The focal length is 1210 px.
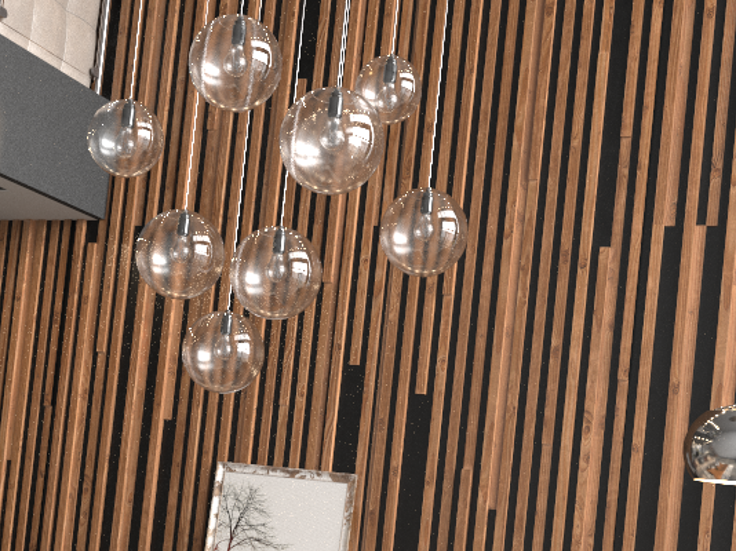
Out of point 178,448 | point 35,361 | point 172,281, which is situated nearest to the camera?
point 172,281

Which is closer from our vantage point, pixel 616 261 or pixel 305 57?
pixel 616 261

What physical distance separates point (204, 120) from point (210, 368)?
9.90 ft

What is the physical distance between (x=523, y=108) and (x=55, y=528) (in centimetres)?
309

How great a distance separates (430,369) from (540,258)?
27.1 inches

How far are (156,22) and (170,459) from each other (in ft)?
7.42

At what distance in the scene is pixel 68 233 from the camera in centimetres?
633

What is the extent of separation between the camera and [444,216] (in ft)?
10.7

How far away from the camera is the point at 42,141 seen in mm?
5786

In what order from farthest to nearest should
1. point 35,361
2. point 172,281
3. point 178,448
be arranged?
point 35,361
point 178,448
point 172,281

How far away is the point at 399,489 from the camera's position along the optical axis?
541 cm

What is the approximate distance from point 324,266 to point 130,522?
161cm

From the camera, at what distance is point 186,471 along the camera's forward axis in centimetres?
579

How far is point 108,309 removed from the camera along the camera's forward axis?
20.1 ft

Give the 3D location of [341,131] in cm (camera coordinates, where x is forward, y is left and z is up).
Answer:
(268, 6, 31)

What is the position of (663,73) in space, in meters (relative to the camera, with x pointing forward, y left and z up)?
(5.39, -1.25, 0.84)

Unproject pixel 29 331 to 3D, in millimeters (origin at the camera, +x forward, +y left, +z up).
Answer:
(6300, 1787, -290)

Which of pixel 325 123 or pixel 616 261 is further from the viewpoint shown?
pixel 616 261

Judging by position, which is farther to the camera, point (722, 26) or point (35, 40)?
point (35, 40)

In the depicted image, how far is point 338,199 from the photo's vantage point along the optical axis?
5.78m

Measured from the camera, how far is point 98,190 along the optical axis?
6.23 meters

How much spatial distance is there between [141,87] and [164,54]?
204 mm

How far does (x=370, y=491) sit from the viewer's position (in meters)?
5.45
